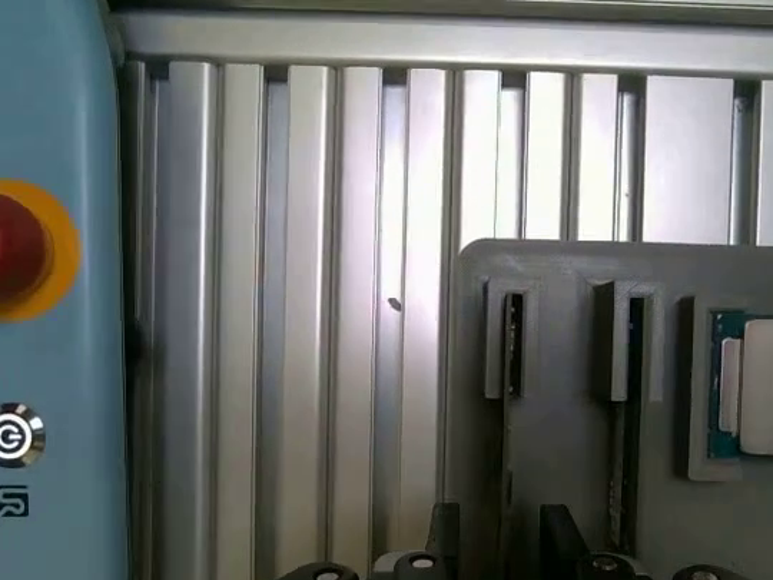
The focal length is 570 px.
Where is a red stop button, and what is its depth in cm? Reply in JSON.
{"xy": [23, 237], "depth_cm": 13.7}
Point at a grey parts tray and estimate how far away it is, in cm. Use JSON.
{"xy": [580, 373], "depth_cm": 18.4}
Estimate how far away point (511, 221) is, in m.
0.19
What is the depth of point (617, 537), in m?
0.17
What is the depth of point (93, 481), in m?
0.15
